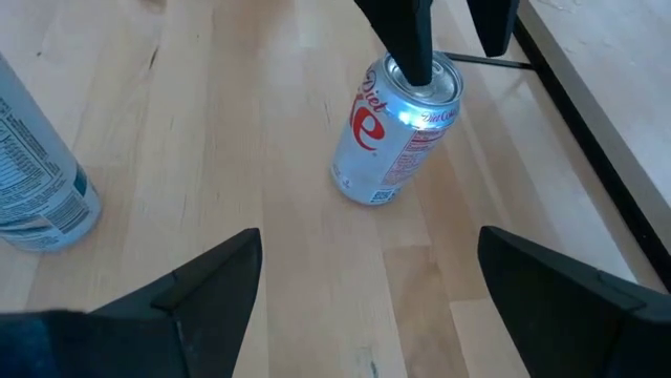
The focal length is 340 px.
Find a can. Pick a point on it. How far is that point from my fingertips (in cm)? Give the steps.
Where the fingertips would meet: pixel (369, 248), depth ≈ 10.9 cm
Can: pixel (404, 114), depth ≈ 20.8 cm
Forward = object depth - fingertip depth = 20.8 - 10.9 = 9.9 cm
Right of the fingertips ≈ 3.1 cm
Down from the fingertips ≈ -6.4 cm
Straight-line distance = sqrt(forward^2 + right^2 + down^2) = sqrt(9.9^2 + 3.1^2 + (-6.4)^2) = 12.2 cm
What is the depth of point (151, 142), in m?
0.278
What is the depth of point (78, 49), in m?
0.309
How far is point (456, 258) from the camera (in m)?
0.290
